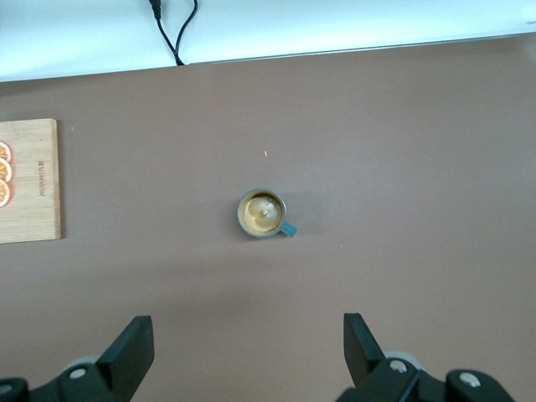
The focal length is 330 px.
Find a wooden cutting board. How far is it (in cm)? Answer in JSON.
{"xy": [30, 213], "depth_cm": 61.5}
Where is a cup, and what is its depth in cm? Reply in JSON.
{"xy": [261, 211], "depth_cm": 61.8}
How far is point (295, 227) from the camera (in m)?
0.621
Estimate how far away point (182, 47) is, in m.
0.643
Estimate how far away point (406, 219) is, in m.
0.621
